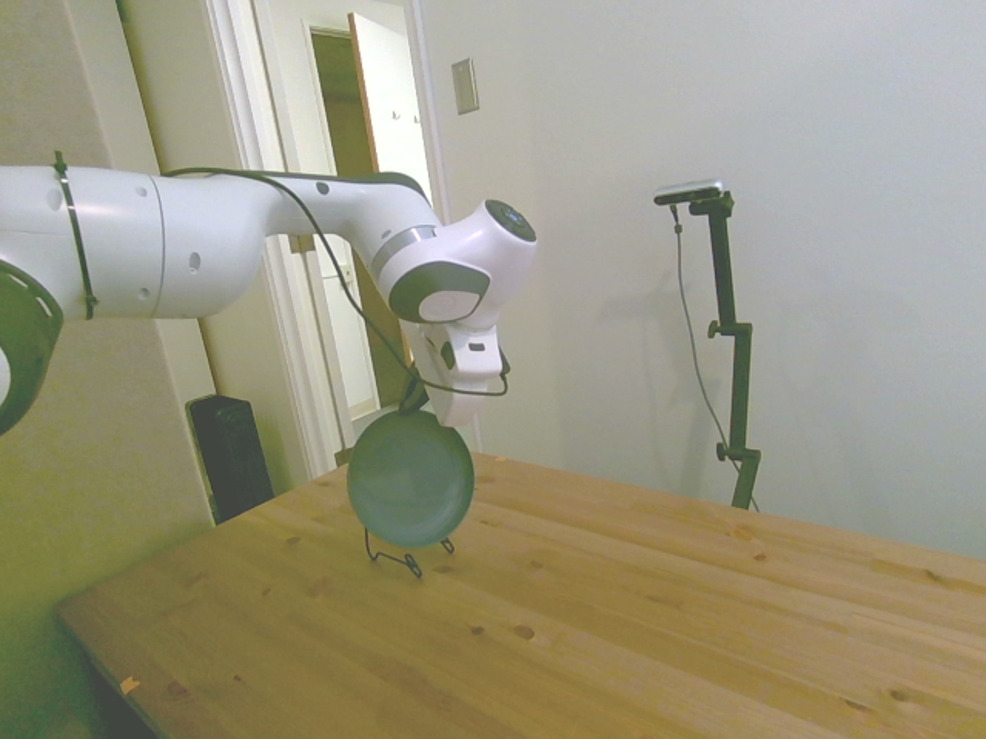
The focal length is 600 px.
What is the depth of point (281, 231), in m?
0.60
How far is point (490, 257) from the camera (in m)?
0.63
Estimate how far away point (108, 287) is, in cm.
41.5
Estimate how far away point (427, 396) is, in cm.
82.6
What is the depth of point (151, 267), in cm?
42.4
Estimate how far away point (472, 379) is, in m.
0.70
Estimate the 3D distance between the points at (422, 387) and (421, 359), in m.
0.04
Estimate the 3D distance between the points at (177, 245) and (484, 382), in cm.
37.9
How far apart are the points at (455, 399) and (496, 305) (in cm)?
12.1
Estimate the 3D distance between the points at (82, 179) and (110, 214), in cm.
3.1
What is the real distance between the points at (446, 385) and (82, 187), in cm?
42.6
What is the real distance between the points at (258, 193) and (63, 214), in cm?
15.9
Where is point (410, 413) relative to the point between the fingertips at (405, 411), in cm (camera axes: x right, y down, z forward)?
0.8, 0.1, -1.0
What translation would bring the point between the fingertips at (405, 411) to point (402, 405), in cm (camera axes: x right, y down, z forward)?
-0.2, -1.0, -1.5
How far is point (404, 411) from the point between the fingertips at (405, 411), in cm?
2.0
